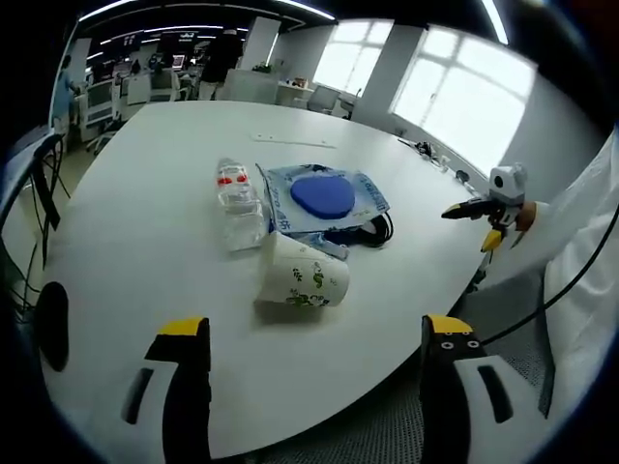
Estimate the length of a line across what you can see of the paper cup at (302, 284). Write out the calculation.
True size: about 5.9 cm
Edges: (299, 306), (308, 246)
Apparent size = sqrt((308 - 299)^2 + (306 - 246)^2) = 61 px
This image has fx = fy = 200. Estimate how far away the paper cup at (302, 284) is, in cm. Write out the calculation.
Depth = focal length * true size / apparent size = 200 * 5.9 / 61 = 19.3 cm
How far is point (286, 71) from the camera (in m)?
4.426
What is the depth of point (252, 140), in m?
0.493
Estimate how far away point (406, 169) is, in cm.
77.7
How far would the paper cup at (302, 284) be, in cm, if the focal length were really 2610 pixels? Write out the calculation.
Depth = focal length * true size / apparent size = 2610 * 5.9 / 61 = 252.4 cm
